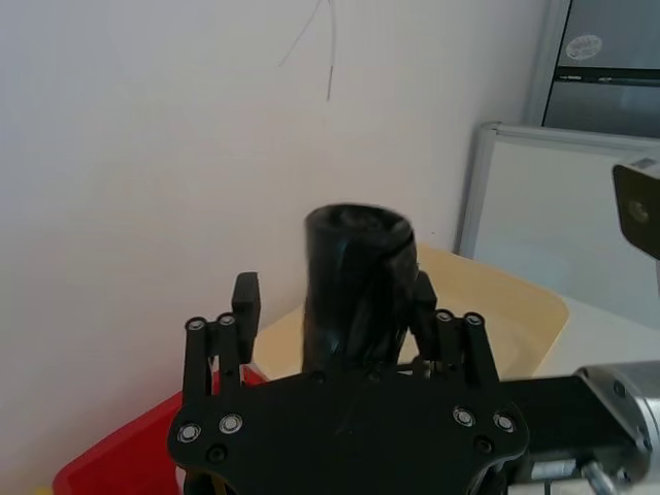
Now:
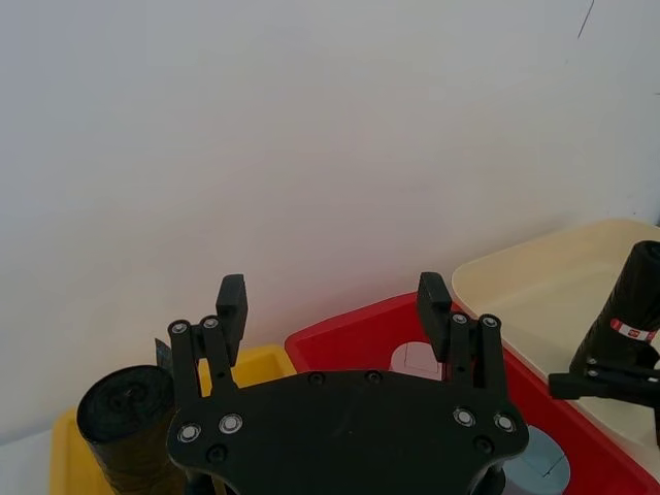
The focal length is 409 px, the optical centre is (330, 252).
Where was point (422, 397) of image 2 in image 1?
on the gripper
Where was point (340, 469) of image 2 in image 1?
on the gripper
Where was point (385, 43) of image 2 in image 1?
[114, 133]
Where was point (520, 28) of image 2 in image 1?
[267, 100]
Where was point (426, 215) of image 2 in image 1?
[220, 285]
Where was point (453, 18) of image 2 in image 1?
[189, 99]
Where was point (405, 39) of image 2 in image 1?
[139, 126]
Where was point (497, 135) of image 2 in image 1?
[275, 196]
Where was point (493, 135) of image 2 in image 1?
[271, 197]
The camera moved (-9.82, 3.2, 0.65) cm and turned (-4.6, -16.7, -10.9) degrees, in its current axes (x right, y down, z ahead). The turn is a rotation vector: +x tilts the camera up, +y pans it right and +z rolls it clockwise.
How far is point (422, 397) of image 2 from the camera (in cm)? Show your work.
Match in image 1: it moves with the camera, so can't triangulate
Estimated depth ≈ 10.5 cm
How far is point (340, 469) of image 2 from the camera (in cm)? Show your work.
Match in image 1: it moves with the camera, so can't triangulate
Estimated depth ≈ 8.9 cm
